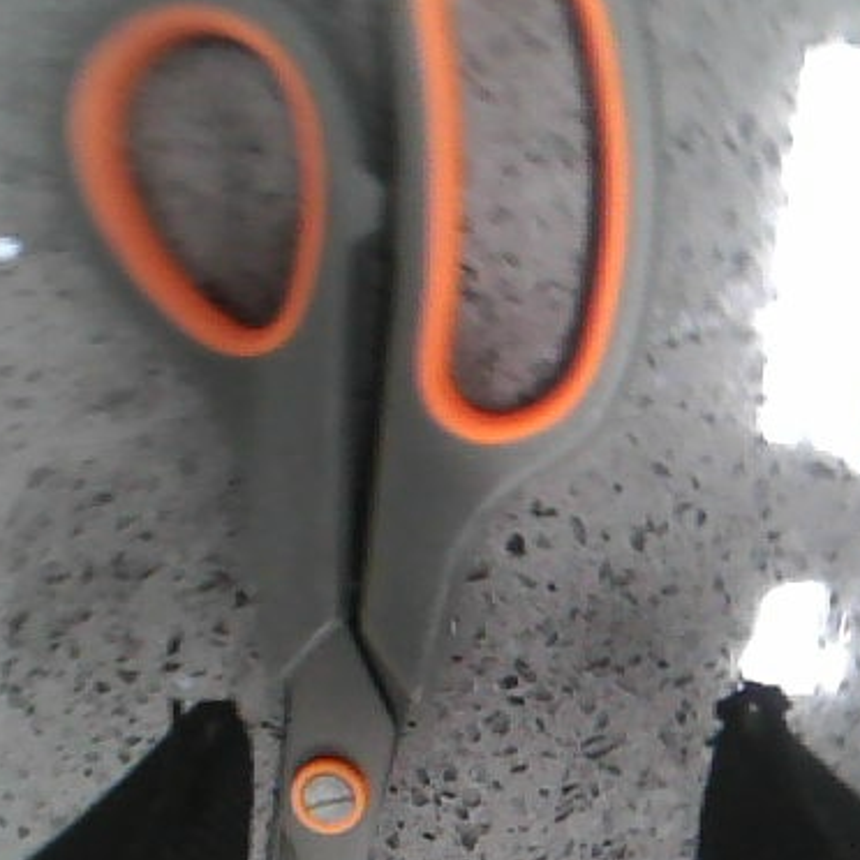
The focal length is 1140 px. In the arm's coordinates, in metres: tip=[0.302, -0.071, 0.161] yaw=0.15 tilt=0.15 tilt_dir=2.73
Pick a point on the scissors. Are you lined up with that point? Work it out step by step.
Scissors: at (366, 532)
Going straight down, the gripper lands at: (518, 605)
Offset right in the picture ≈ -0.020 m
Offset up in the picture ≈ 0.012 m
Picture right, in the arm's axes = (cos(yaw), sin(yaw)) = (cos(0.15), sin(0.15)) = (0.989, 0.149)
Picture up, in the arm's axes = (-sin(yaw), cos(yaw)) = (-0.149, 0.989)
Move = offset right * picture right + offset up * picture up = -0.020 * (0.989, 0.149) + 0.012 * (-0.149, 0.989) = (-0.022, 0.009) m
Target = tip + move = (0.302, -0.071) + (-0.022, 0.009) = (0.280, -0.062) m
Distance to move = sqrt((-0.022)^2 + 0.009^2) = 0.024 m
Lined up (within 0.02 m)? 0.024 >= 0.02, so no
